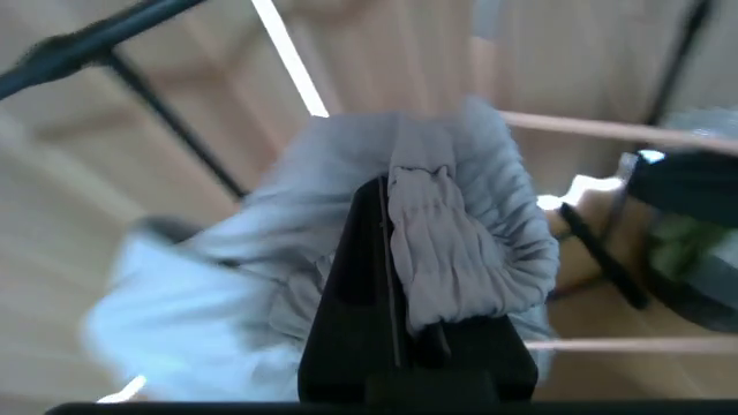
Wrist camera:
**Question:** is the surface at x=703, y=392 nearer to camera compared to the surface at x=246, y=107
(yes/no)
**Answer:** no

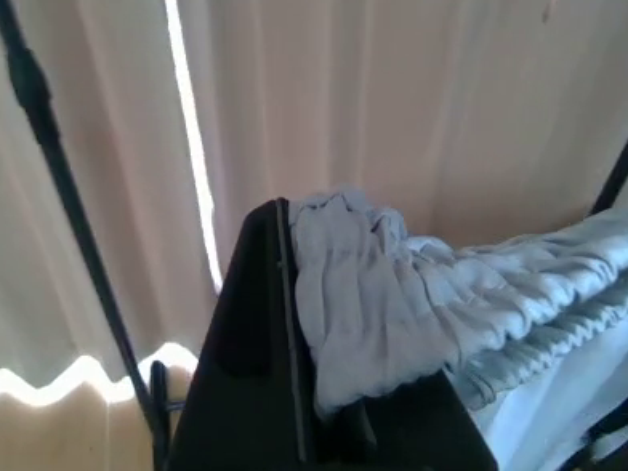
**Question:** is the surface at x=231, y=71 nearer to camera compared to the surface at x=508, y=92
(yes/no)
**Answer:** yes

